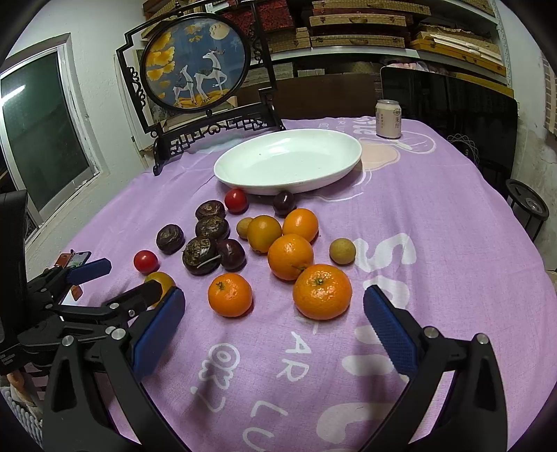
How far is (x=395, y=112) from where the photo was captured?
1.243ft

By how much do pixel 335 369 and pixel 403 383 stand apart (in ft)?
0.17

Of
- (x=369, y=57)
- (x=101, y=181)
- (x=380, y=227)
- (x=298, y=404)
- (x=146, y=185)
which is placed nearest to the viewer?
(x=298, y=404)

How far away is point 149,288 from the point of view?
0.14 metres

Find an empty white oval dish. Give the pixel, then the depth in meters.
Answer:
[289, 160], 0.385 meters

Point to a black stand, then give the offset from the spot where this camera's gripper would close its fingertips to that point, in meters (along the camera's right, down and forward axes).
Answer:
(195, 63), offset (-0.214, -0.474, 0.286)

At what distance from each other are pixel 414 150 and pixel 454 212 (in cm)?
20.9

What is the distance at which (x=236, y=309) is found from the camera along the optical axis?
0.525 ft

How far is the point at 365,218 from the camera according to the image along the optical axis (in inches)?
9.18

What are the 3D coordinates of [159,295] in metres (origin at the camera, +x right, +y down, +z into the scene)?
(-0.093, 0.055, 0.148)

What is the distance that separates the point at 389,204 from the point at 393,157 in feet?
0.51

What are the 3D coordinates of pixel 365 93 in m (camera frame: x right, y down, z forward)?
(0.485, -0.721, 0.916)

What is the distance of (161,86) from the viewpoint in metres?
0.43

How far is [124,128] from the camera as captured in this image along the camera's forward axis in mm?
1082

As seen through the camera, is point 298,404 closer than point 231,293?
Yes

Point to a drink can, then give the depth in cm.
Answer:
(388, 119), 39.4 cm

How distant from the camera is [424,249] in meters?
0.18

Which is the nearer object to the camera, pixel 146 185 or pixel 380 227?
pixel 380 227

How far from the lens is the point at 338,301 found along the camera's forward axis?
139 millimetres

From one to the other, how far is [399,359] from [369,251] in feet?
0.47
